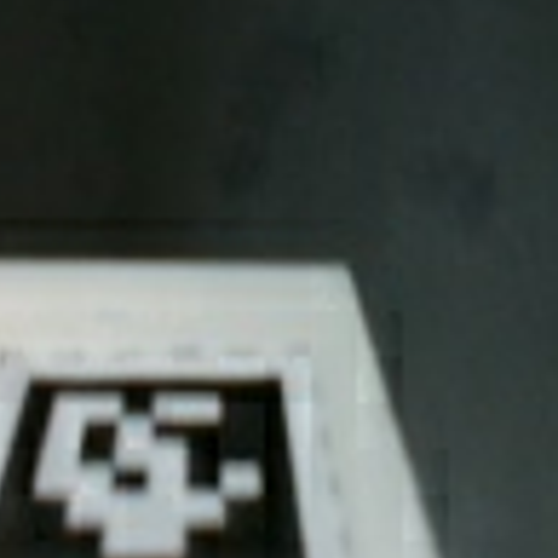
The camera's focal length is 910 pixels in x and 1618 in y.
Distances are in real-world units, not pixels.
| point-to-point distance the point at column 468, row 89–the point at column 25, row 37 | 0.07 meters. |
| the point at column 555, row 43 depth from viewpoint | 0.14 meters. |
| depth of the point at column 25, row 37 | 0.13 meters. |
